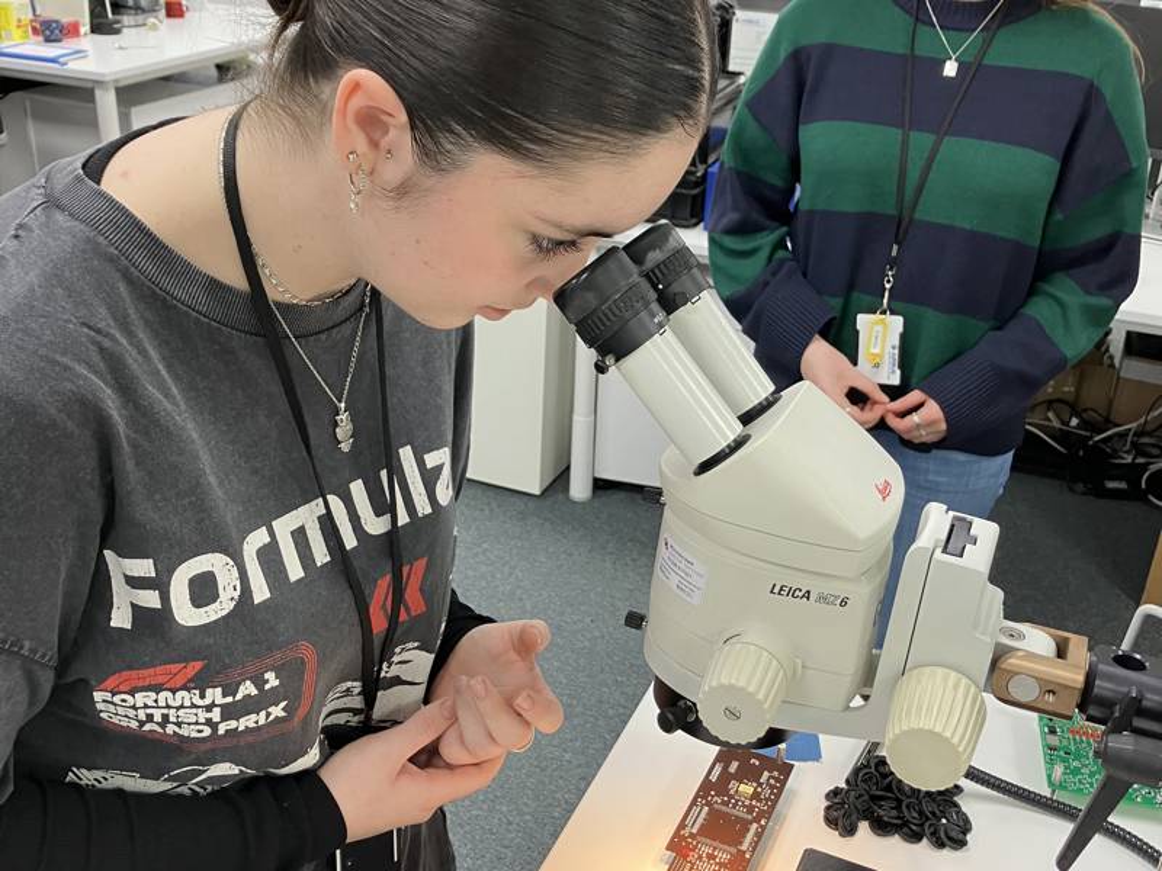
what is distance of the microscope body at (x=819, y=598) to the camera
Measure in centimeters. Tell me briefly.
I'd say 100.5 cm.
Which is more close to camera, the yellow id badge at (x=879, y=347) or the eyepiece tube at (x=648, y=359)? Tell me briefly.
It's the eyepiece tube.
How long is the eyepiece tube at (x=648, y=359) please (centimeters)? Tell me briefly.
Approximately 12.7 cm.
